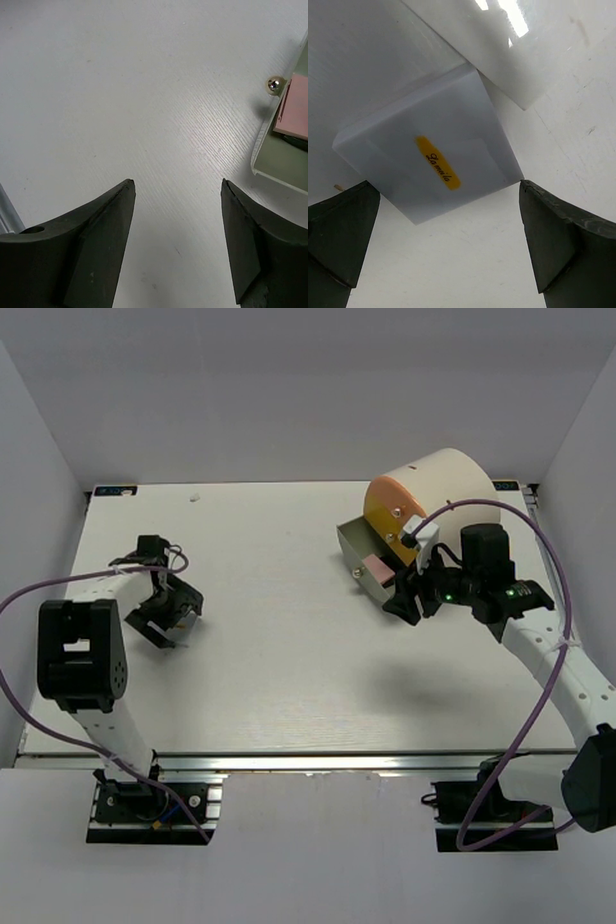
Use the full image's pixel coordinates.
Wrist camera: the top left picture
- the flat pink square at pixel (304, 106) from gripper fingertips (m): 0.210
